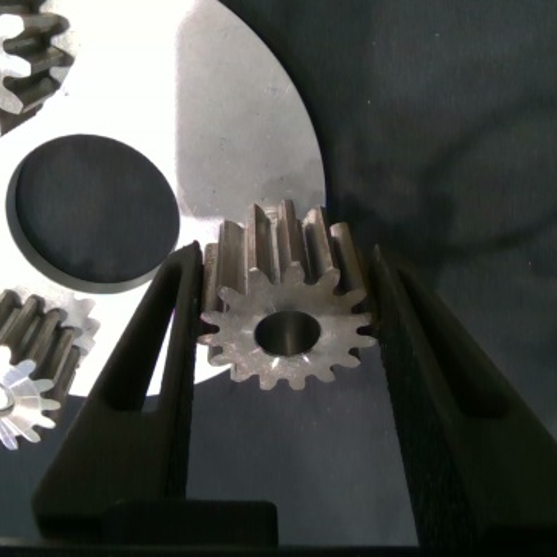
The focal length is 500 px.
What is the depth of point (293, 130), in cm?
14.0
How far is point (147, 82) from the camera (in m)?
0.132
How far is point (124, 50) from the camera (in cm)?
12.8
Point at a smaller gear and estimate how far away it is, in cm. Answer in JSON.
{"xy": [285, 291], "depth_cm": 10.6}
